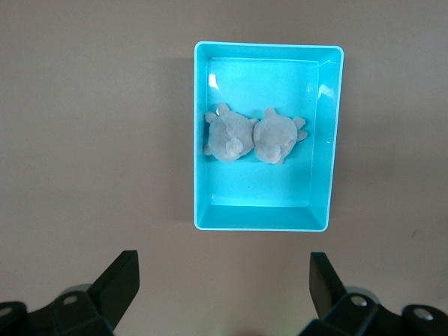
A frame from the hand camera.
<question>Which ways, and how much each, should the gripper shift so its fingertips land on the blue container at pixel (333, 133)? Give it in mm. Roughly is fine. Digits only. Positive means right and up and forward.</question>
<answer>(167, 76, 346)</answer>
